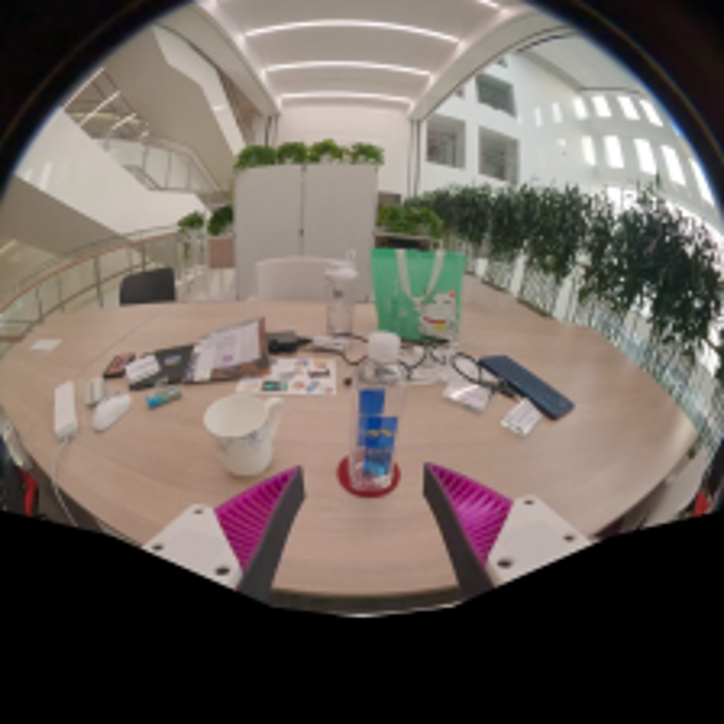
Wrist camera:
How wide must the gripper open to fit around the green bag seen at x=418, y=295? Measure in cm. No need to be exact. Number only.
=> 24
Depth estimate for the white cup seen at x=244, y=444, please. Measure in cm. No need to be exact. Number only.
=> 31
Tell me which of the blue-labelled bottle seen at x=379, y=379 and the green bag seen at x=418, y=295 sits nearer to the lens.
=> blue-labelled bottle
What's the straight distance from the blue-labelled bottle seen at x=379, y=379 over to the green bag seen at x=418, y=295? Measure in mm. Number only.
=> 544
